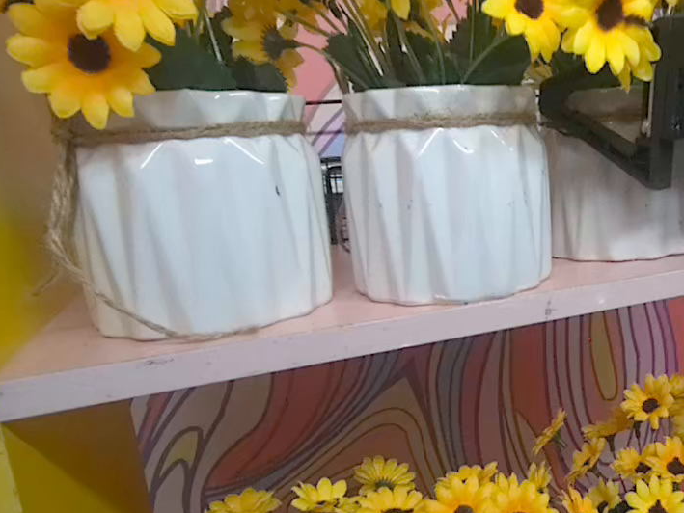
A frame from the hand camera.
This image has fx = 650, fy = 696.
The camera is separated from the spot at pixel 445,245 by 26.0 centimetres.
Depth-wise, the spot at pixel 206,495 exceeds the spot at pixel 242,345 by 41.2 centimetres.
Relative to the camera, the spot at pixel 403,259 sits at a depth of 26.9 centimetres.
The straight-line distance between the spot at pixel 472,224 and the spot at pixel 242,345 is 9.4 centimetres.
